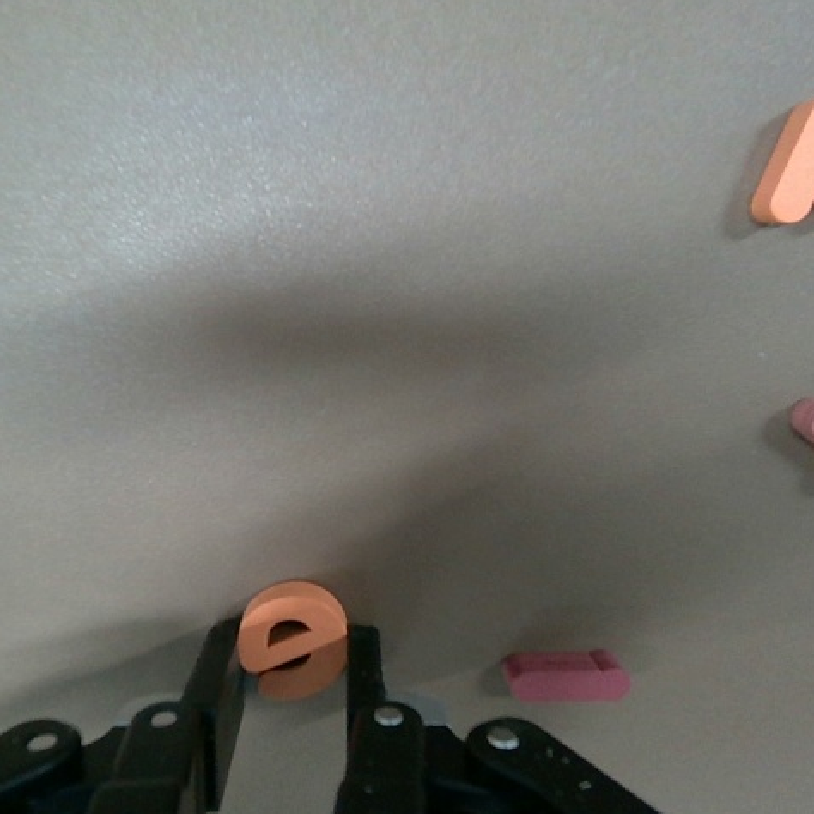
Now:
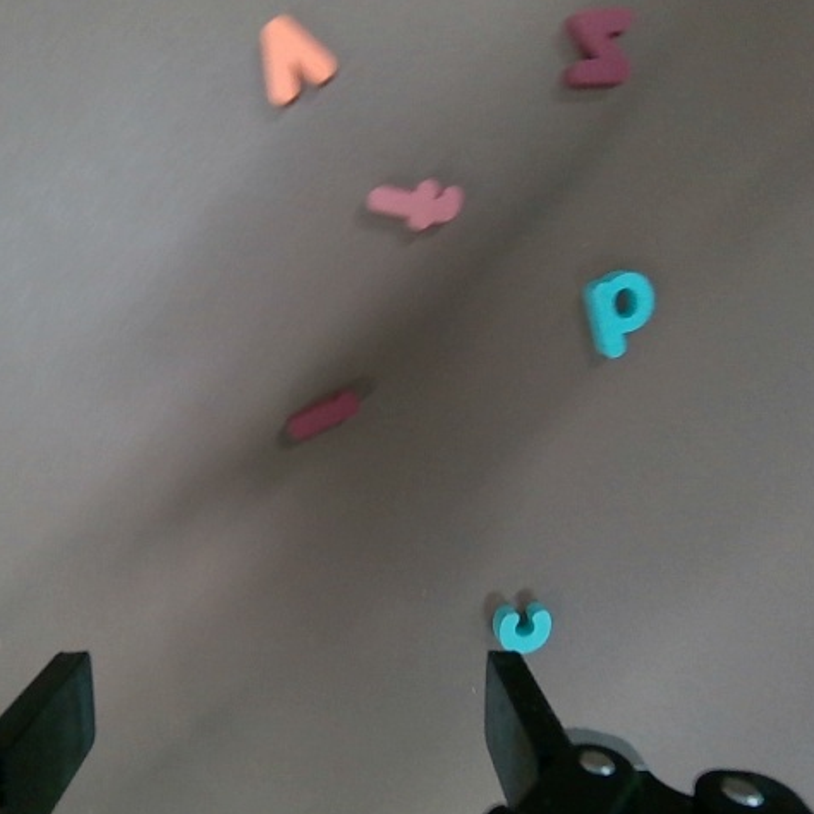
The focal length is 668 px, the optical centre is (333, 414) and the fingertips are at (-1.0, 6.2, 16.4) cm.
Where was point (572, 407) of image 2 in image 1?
out of view
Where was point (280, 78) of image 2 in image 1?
[790, 183]
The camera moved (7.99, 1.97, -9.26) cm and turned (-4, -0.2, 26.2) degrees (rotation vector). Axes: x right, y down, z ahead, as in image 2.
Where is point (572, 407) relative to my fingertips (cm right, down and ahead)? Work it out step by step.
Match in image 1: out of view, so can't triangulate
Depth ≈ 27.7 cm
Right of the camera = (x − centre x) × depth ÷ focal length = (572 − 333) × 27.7 ÷ 668 = 9.9 cm
Down from the camera = (y − centre y) × depth ÷ focal length = (407 − 414) × 27.7 ÷ 668 = -0.3 cm
From the fingertips = (right, down, depth) − fingertips = (9.9, -0.3, 27.7) − (-1.0, 6.2, 16.4) = (10.9, -6.5, 11.3) cm
Is that point where the fingertips would close? no
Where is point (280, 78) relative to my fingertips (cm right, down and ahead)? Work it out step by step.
Match in image 1: (790, 183)
Lens distortion: small
Without the rotation = (790, 183) rotated by (4, 0.2, -26.2) degrees = (645, -58)
Shift in x = 645 − 280 = 365 px
Pixels from centre = 645 − 333 = 312 px
Depth = (focal length × move right − pixels from centre × move ahead) ÷ shift = (668 × 7.99 − 312 × (-9.26)) ÷ 365 = (5337.32 − (-2889.12)) ÷ 365 = 8226.44 ÷ 365 = 22.5 cm
Right of the camera = (x − centre x) × depth ÷ focal length = (280 − 333) × 22.5 ÷ 668 = -1.8 cm
Down from the camera = (y − centre y) × depth ÷ focal length = (78 − 414) × 22.5 ÷ 668 = -11.3 cm
From the fingertips = (right, down, depth) − fingertips = (-1.8, -11.3, 22.5) − (-1.0, 6.2, 16.4) = (-0.8, -17.5, 6.1) cm
Is that point where the fingertips would close? no
